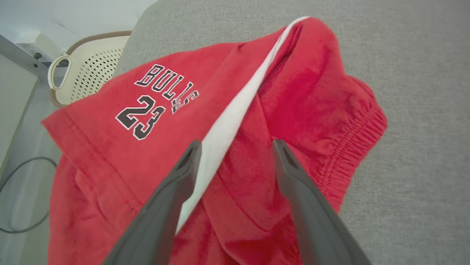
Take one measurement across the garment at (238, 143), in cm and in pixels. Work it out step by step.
Physical size ≈ 20.3 cm
Edge pixels: (62, 151), (380, 137)
Apparent size = √((380 − 62)² + (151 − 137)²) = 318 px
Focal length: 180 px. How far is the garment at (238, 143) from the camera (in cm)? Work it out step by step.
Depth = focal length × physical size ÷ apparent size = 180 × 20.3 ÷ 318 = 11.5 cm
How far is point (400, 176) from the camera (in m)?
0.109
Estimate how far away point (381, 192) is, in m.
0.107
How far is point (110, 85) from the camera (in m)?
0.154
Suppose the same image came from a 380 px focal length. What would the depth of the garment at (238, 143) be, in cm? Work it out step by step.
Depth = focal length × physical size ÷ apparent size = 380 × 20.3 ÷ 318 = 24.3 cm
